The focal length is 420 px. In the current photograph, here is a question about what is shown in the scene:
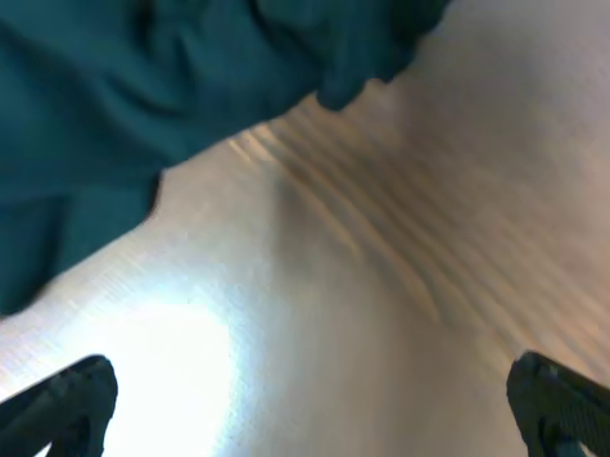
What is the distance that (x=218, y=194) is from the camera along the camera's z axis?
23.6 centimetres

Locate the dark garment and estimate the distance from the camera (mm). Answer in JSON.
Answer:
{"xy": [67, 125], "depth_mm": 197}

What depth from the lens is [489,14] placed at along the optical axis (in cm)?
25.1

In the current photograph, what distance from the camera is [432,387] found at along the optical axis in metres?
0.241

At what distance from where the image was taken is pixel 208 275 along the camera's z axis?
23.4 cm

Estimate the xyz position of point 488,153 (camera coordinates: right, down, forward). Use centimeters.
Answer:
(11.0, -4.5, 24.7)

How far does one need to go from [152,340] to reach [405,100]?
199 mm

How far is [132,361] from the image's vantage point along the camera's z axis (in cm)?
23.0

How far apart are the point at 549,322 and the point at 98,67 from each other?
286mm

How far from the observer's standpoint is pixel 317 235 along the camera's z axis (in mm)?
239

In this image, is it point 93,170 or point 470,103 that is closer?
point 93,170

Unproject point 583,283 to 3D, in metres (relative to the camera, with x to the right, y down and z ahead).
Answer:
(0.171, 0.033, 0.249)

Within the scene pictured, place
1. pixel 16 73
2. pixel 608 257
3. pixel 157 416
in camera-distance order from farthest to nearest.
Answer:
pixel 608 257, pixel 157 416, pixel 16 73

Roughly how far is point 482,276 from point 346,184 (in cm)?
9.8

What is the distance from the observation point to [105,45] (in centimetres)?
19.6

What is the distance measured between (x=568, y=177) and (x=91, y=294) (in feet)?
0.942

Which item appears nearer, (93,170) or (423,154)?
(93,170)

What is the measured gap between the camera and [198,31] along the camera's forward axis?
213 mm
